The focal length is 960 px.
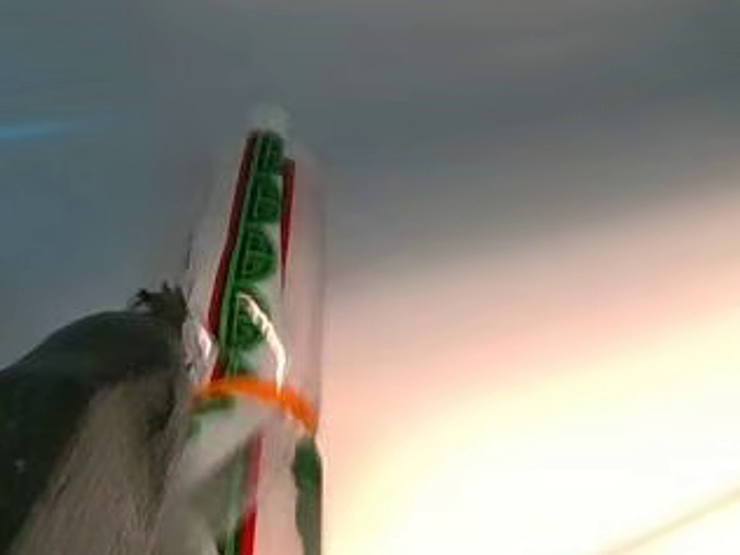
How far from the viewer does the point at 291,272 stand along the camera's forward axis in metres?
0.18

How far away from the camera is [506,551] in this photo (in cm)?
18.4

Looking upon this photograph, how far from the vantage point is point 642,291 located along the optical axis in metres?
0.24

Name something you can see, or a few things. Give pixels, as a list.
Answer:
- slim clear packet (247,464)

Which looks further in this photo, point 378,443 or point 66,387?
point 378,443

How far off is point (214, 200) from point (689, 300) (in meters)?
0.13

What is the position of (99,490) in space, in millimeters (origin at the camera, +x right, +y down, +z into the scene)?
(-21, 17, 77)

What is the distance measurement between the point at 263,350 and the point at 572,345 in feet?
0.30

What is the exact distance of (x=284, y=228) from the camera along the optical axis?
7.29 inches

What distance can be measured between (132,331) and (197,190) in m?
0.15

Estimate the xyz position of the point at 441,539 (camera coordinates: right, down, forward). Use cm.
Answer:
(1.4, 5.0, 18.4)

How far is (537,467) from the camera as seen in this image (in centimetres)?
19.9

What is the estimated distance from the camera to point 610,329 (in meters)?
0.23

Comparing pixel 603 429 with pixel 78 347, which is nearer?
pixel 78 347

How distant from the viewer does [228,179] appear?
19.4 centimetres

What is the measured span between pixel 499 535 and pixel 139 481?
0.12m

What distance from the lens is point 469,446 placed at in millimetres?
200
